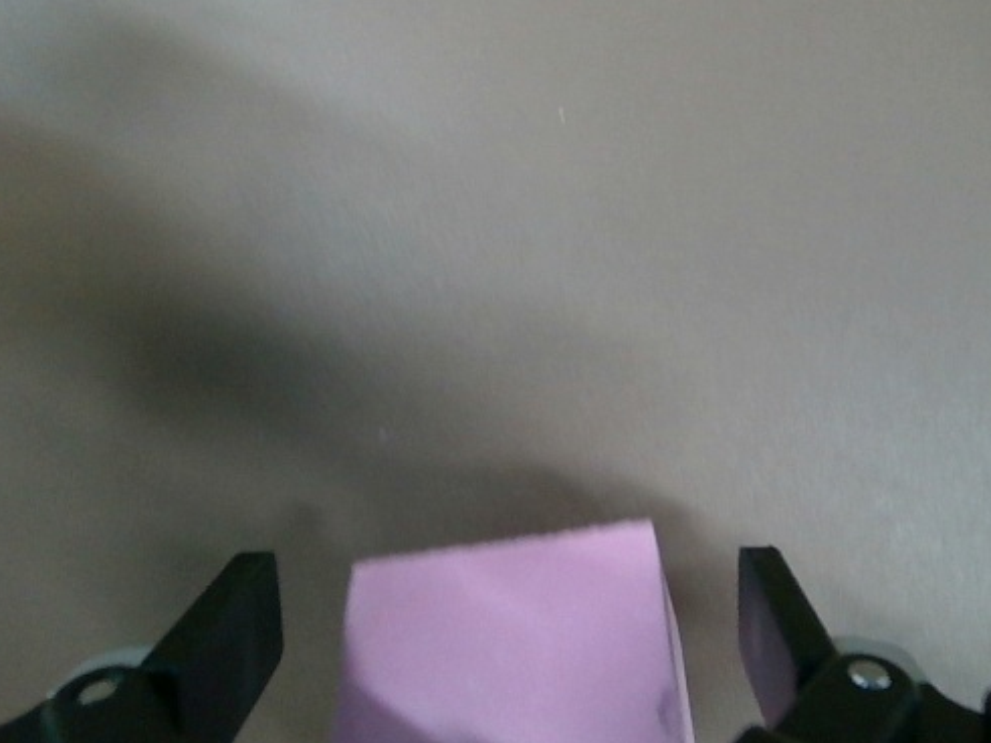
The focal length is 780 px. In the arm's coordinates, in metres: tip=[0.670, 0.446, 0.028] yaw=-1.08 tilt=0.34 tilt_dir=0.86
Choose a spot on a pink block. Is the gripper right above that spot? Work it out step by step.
Pink block: at (523, 647)
Going straight down, the gripper lands at: (510, 560)
Error right in the picture ≈ 0.006 m
Error up in the picture ≈ -0.011 m
Picture right, in the arm's axes = (cos(yaw), sin(yaw)) = (cos(-1.08), sin(-1.08)) = (0.471, -0.882)
Picture up, in the arm's axes = (-sin(yaw), cos(yaw)) = (0.882, 0.471)
Move = error right × picture right + error up × picture up = 0.006 × (0.471, -0.882) + (-0.011) × (0.882, 0.471) = (-0.007, -0.010) m
New position = tip + move = (0.670, 0.446) + (-0.007, -0.010) = (0.663, 0.436) m
Length of the move = √((-0.007)² + (-0.010)²) = 0.012 m
Lined up (within 0.02 m)? 0.012 < 0.02, so yes
